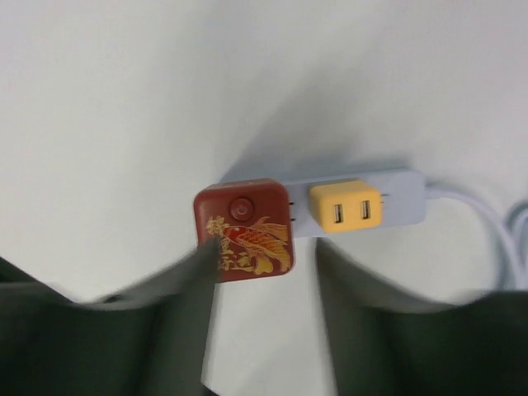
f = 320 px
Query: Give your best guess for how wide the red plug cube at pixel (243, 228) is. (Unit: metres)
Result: Around 0.06 m
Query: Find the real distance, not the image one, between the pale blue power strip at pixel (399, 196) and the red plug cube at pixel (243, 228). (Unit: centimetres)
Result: Around 13 cm
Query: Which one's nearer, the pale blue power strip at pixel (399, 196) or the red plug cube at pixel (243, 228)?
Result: The red plug cube
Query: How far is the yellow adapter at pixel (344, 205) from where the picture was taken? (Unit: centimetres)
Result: Around 20 cm
